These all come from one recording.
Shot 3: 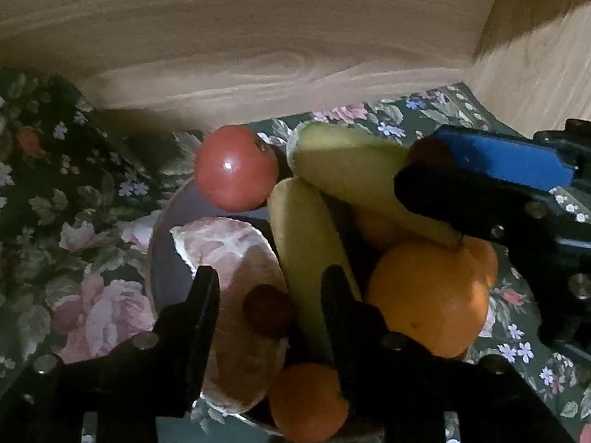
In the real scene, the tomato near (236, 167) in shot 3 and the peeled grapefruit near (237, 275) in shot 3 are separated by 5.8 centimetres, point to point.
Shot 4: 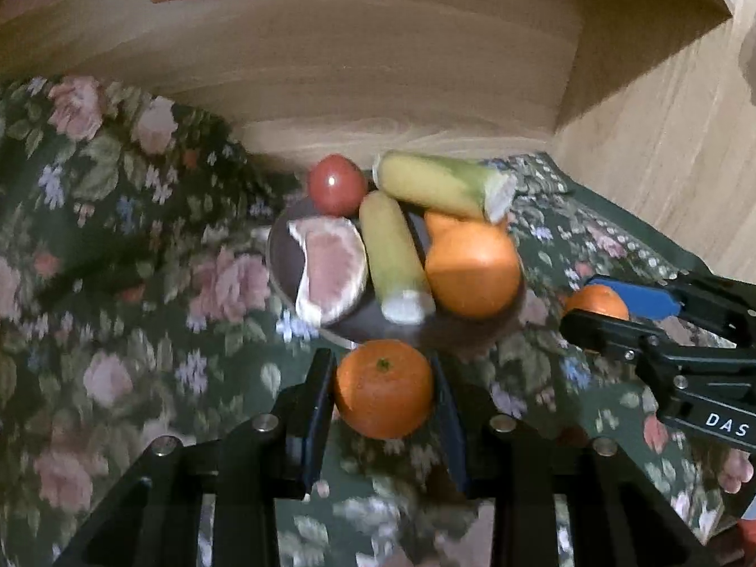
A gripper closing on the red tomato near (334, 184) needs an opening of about 4.7 centimetres.
